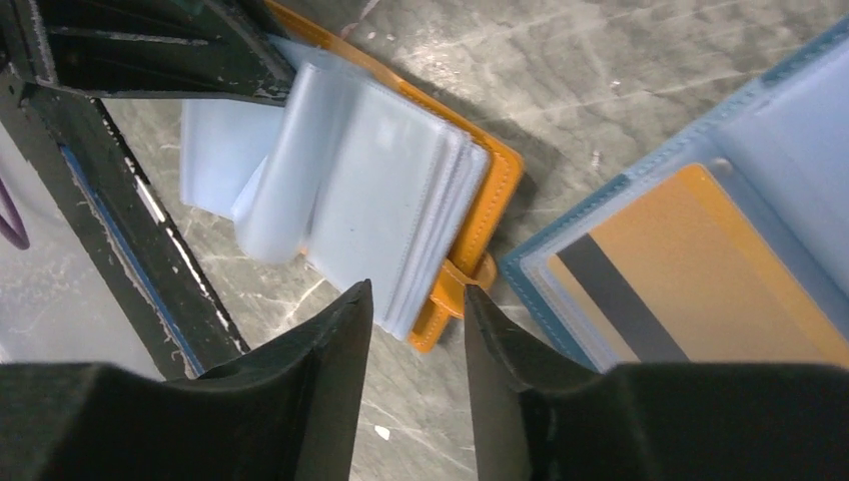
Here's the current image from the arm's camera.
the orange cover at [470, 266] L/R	right
